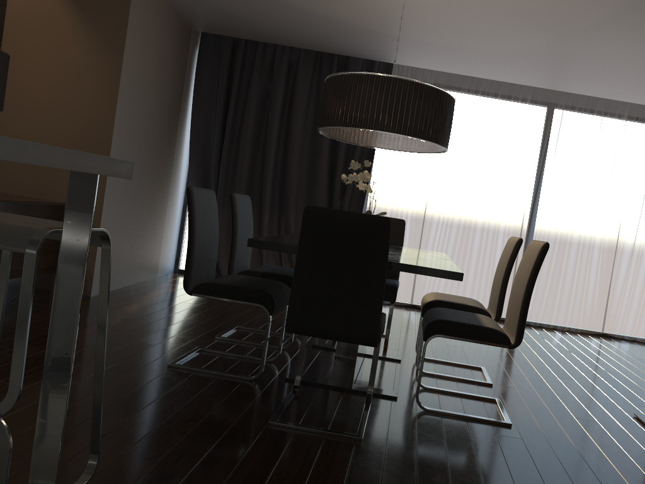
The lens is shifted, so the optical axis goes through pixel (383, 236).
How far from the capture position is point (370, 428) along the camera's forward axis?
253 cm

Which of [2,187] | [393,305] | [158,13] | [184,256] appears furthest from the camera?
[184,256]

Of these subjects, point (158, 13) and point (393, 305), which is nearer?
point (393, 305)

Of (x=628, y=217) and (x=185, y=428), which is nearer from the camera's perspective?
(x=185, y=428)

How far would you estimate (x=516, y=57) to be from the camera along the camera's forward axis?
4.79m

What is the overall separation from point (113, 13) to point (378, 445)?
12.3 feet

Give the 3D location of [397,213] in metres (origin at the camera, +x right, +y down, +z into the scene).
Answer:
(0.15, -0.25, 6.09)

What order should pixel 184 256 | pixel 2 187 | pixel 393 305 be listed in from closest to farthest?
1. pixel 393 305
2. pixel 2 187
3. pixel 184 256

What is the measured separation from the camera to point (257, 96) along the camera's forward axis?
5781 millimetres

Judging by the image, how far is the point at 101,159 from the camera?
46.1 inches

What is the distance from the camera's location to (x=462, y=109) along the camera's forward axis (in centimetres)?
604

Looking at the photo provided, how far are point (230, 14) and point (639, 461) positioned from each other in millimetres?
4525

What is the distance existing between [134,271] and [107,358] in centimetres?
228

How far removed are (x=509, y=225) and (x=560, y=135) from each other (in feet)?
3.79

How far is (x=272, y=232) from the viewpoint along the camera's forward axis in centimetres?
587

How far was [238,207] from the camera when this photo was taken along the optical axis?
366 cm

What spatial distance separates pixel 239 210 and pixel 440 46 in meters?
2.38

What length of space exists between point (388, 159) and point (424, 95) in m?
3.08

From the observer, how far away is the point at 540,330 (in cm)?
603

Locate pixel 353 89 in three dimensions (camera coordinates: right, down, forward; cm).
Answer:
(-16, -80, 303)

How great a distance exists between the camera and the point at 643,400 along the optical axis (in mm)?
3775

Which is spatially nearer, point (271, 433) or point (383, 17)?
point (271, 433)

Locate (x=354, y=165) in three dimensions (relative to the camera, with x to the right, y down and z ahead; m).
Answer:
(-0.16, -0.40, 3.09)
